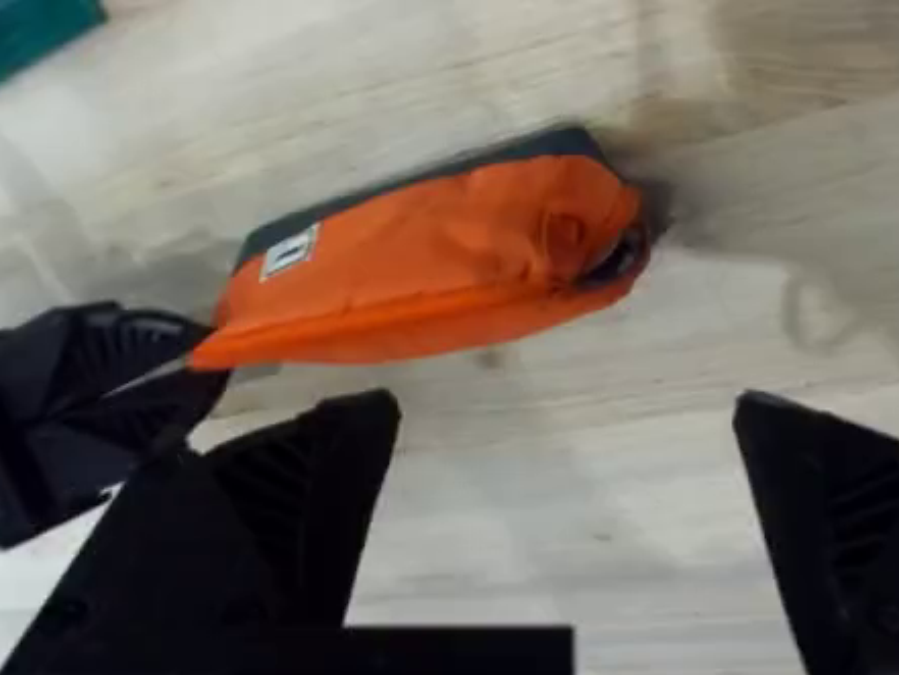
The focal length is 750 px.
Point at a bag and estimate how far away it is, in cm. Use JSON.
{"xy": [429, 257], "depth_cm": 30.5}
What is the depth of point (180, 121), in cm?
40.3
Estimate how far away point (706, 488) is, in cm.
41.6
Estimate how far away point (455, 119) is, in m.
0.363
